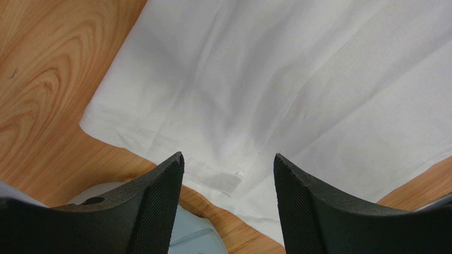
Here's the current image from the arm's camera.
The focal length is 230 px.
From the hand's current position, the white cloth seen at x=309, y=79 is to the right.
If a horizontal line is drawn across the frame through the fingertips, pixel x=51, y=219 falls below it.
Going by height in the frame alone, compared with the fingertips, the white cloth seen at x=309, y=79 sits higher.
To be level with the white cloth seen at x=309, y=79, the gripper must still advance 3.1 inches.
